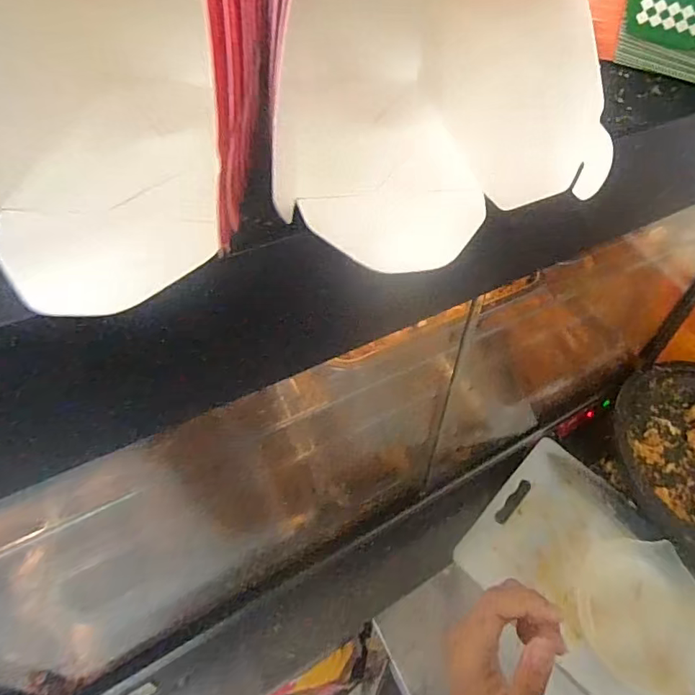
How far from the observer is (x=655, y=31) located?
312 mm

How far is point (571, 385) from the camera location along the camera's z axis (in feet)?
2.438

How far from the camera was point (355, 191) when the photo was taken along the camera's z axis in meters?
0.245

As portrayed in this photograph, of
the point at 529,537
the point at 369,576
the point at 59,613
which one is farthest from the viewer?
the point at 369,576

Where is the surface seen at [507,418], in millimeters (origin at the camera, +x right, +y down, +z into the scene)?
(236, 99, 730)

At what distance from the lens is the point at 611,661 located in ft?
1.975

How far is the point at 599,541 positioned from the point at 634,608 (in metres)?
0.079

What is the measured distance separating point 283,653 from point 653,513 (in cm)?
50.0

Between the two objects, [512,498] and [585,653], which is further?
[512,498]

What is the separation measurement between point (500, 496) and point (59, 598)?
0.499 metres

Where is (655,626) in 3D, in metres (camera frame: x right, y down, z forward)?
(0.368, 0.326, 0.603)

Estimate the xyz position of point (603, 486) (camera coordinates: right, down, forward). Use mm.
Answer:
(359, 189, 694)

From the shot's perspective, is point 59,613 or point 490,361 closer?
point 59,613

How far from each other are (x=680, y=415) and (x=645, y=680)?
0.355 metres

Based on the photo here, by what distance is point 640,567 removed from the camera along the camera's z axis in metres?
0.630

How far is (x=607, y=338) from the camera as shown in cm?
78.2

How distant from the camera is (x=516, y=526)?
688 millimetres

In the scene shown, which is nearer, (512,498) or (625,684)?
(625,684)

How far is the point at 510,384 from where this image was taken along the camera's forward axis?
2.389ft

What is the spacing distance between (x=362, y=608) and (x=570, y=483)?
12.88 inches

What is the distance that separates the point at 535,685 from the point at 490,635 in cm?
3.6

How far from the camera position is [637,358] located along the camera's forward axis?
75.6 cm

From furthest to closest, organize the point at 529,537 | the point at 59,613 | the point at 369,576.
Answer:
the point at 369,576 > the point at 529,537 > the point at 59,613
